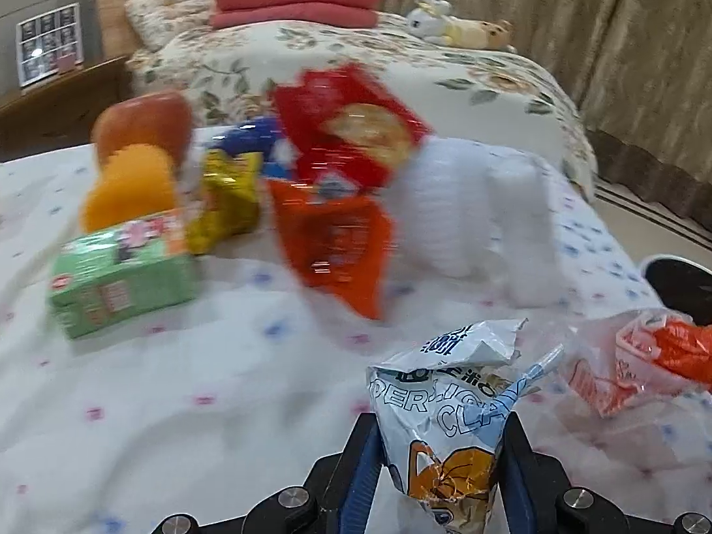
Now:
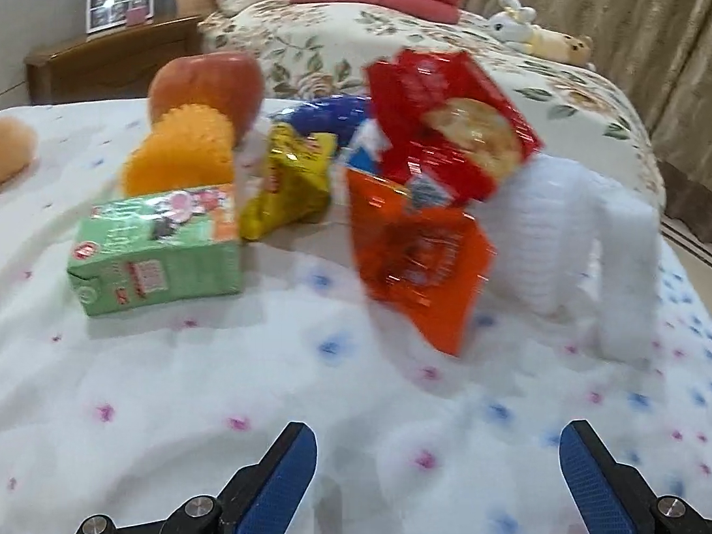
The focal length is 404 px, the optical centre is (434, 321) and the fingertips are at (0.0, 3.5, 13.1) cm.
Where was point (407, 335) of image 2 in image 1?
[337, 310]
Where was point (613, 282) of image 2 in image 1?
[513, 238]
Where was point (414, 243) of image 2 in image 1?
[328, 232]
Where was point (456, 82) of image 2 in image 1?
[349, 92]
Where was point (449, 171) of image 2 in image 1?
[351, 167]
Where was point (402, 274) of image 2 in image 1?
[324, 259]
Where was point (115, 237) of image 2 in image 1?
[84, 267]
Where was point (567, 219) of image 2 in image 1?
[459, 191]
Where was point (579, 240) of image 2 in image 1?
[476, 207]
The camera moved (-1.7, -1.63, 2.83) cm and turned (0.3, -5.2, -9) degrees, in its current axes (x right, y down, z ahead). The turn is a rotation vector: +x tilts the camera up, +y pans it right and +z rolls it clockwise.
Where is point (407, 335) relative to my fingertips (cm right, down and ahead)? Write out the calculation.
Match in image 1: (337, 310)
Lens distortion: small
Corrected for the turn = (337, 310) rotated by (-0.3, 5.2, 9) degrees = (378, 300)
Parallax in y = 300 − 335 = -35 px
Pixels from centre = 300 − 321 = -21 px
Depth = (focal length × move down − pixels from centre × move ahead) / parallax = (404 × (-1.63) − (-21) × 2.83) / (-35) = (-658.52 − (-59.43)) / (-35) = -599.09 / (-35) = 17.1 cm
Right of the camera = (x − centre x) × depth / focal length = (407 − 434) × 17.1 / 404 = -1.1 cm
Down from the camera = (y − centre y) × depth / focal length = (335 − 321) × 17.1 / 404 = 0.6 cm
From the fingertips = (right, down, depth) − fingertips = (-1.1, 0.6, 17.1) − (0.0, 3.5, 13.1) = (-1.1, -2.9, 4.0) cm
Between the fingers? no
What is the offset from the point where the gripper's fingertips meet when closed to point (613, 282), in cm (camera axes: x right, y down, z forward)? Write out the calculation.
Match in image 1: (513, 238)
Lens distortion: too large to triangulate
Depth by eye ≈ 16.9 cm
Right of the camera ≈ 8.1 cm
Down from the camera ≈ -1.7 cm
From the fingertips = (right, down, depth) − fingertips = (8.1, -1.7, 16.9) − (0.0, 3.5, 13.1) = (8.1, -5.2, 3.8) cm
Between the fingers? no
